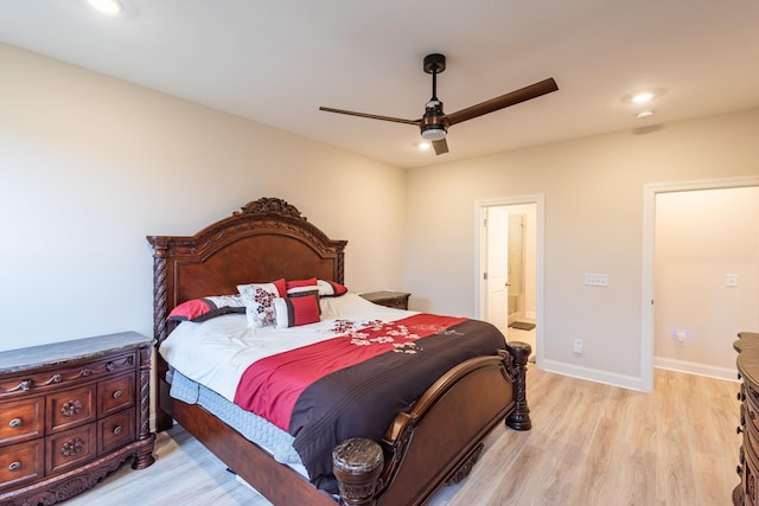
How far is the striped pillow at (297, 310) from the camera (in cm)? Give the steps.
Endpoints: (275, 314), (321, 308)
Real size: about 38.1 cm
Apparent size = sqrt((321 - 275)^2 + (314 - 308)^2) = 46 px
Focal length: about 350 px
Depth = focal length * real size / apparent size = 350 * 38.1 / 46 = 289.9 cm
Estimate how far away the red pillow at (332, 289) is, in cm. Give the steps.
Endpoints: (317, 289), (347, 288)
Real size: about 31.4 cm
Apparent size = sqrt((347 - 317)^2 + (289 - 288)^2) = 30 px
Depth = focal length * real size / apparent size = 350 * 31.4 / 30 = 366.3 cm
